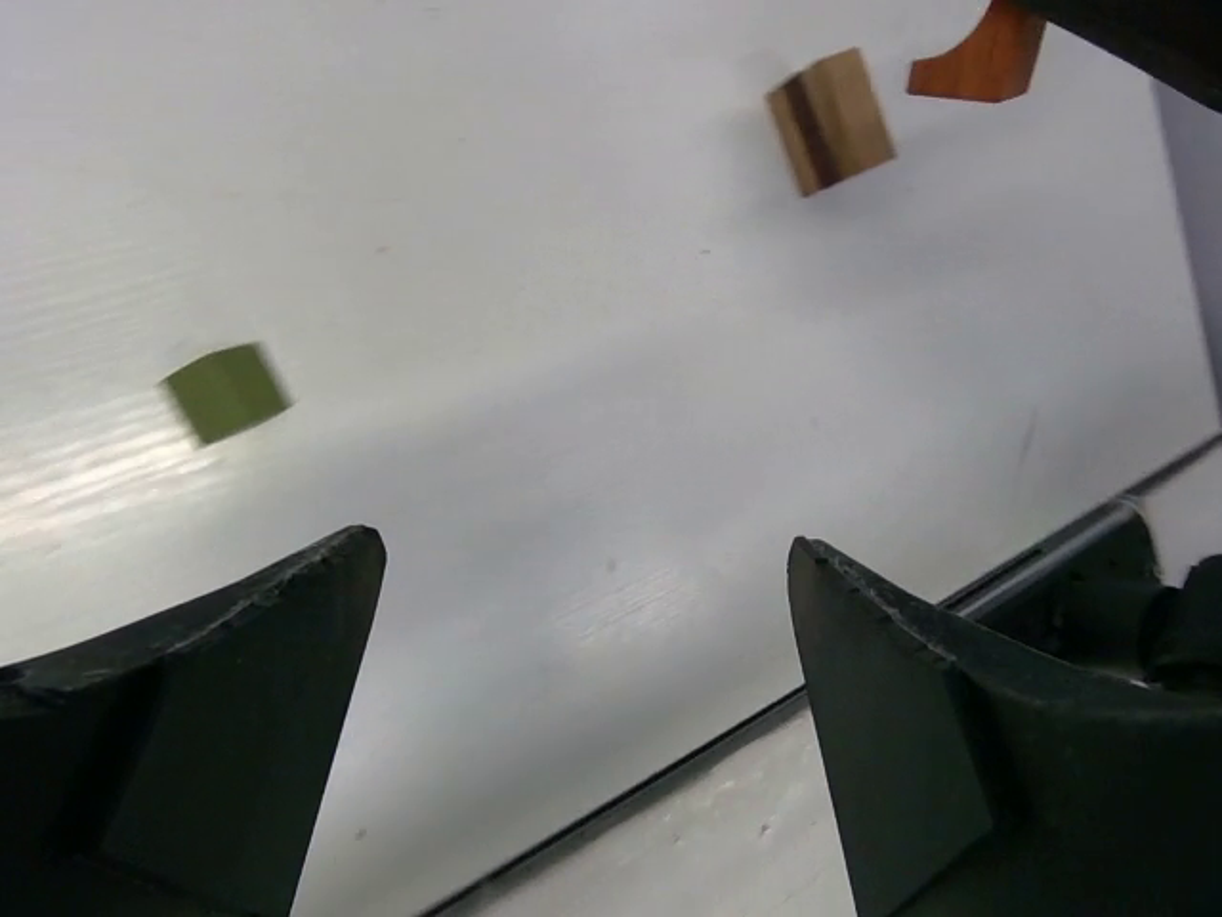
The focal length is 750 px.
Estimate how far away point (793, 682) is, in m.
0.416
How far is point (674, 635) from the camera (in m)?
0.384
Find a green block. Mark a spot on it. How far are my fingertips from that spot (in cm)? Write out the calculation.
Where the fingertips would meet: pixel (580, 549), depth: about 14.9 cm
Green block: pixel (226, 392), depth: about 28.3 cm
Ahead = object depth - fingertip depth = 28.3 - 14.9 = 13.4 cm
Right of the fingertips: about -14.0 cm
Down from the fingertips: about -4.4 cm
Straight-line distance = sqrt(ahead^2 + right^2 + down^2) = sqrt(13.4^2 + (-14.0)^2 + (-4.4)^2) = 19.9 cm
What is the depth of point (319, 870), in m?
0.310
